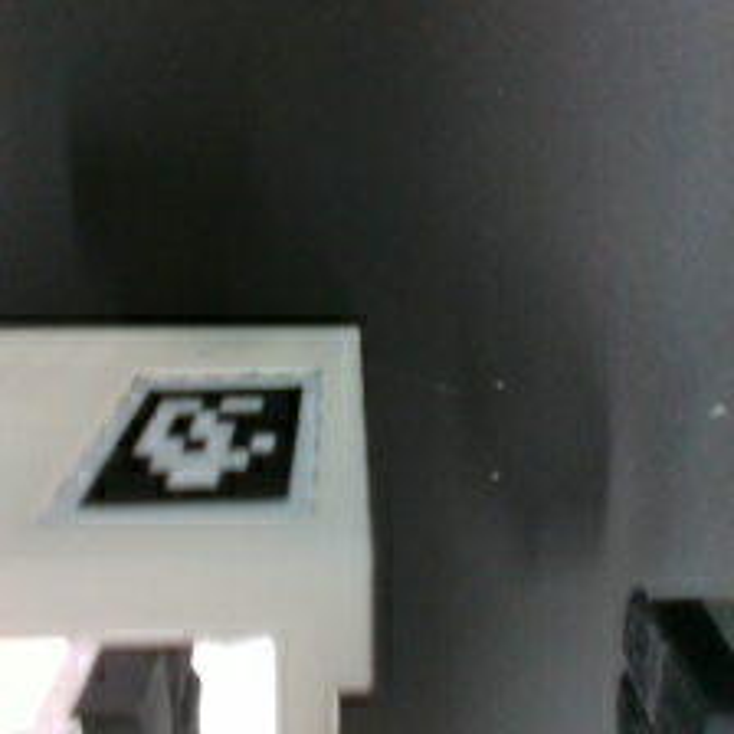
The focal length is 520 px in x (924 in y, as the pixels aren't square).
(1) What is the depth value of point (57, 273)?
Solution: approx. 8.2cm
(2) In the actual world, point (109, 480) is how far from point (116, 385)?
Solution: approx. 1.8cm
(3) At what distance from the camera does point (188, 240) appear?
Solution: approx. 8.2cm
